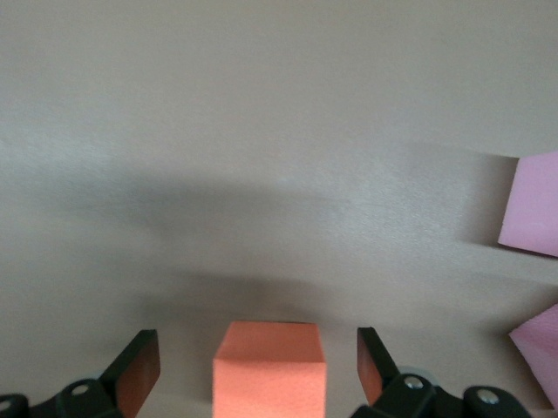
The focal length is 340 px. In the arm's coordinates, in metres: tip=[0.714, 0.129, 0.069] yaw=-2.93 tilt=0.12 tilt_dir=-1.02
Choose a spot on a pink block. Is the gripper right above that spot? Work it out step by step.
Pink block: pixel (535, 339)
Going straight down, the gripper lands at: (269, 295)
Gap right in the picture ≈ 0.172 m
Gap up in the picture ≈ -0.026 m
Picture right, in the arm's axes = (cos(yaw), sin(yaw)) = (cos(-2.93), sin(-2.93)) = (-0.978, -0.210)
Picture up, in the arm's axes = (-sin(yaw), cos(yaw)) = (0.210, -0.978)
Move = gap right * picture right + gap up * picture up = 0.172 * (-0.978, -0.210) + (-0.026) * (0.210, -0.978) = (-0.174, -0.011) m
Goal = tip + move = (0.714, 0.129) + (-0.174, -0.011) = (0.540, 0.118) m
Distance to move = sqrt((-0.174)^2 + (-0.011)^2) = 0.174 m
Lined up (within 0.02 m)? 0.174 >= 0.02, so no
